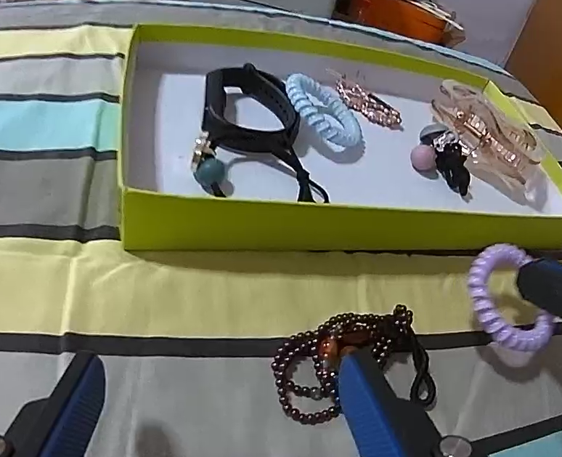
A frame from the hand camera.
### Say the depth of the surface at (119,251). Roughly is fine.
About 0.17 metres.

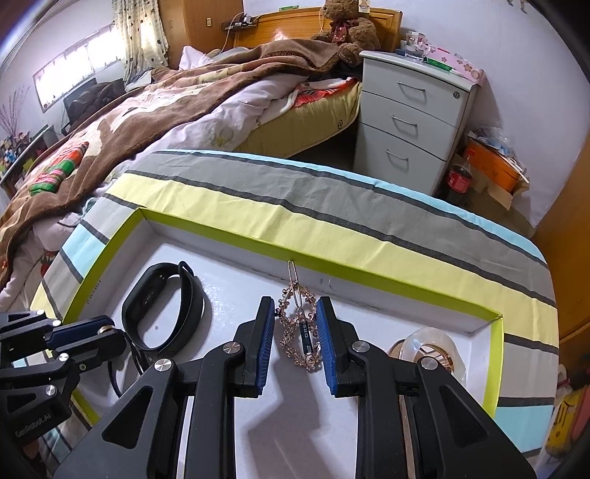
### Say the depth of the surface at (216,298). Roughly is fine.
About 0.14 metres.

